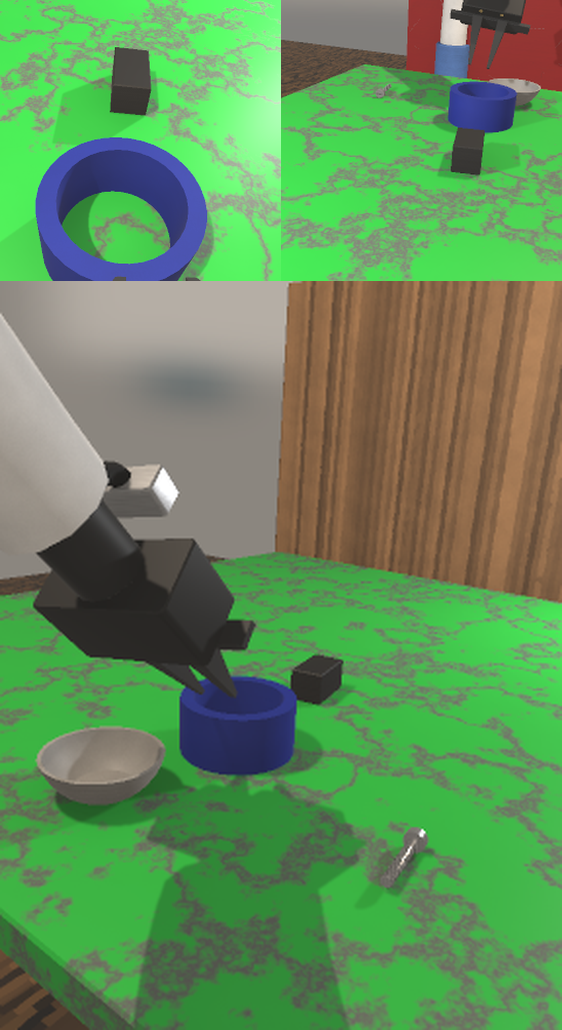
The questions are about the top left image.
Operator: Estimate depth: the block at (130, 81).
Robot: From the lens, the block at (130, 81) is about 29.0 centimetres away.
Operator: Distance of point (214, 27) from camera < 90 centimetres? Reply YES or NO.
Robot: YES
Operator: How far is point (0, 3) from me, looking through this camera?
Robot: Seen from the camera, point (0, 3) lies at a depth of 41.5 centimetres.
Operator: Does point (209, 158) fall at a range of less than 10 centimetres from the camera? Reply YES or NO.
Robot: NO
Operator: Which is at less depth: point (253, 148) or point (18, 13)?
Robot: Looking at point (253, 148) and point (18, 13), what sits nearer the lens is point (253, 148).
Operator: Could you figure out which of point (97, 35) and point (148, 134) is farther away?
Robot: In this photo, of point (97, 35) and point (148, 134), the more distant one is point (97, 35).
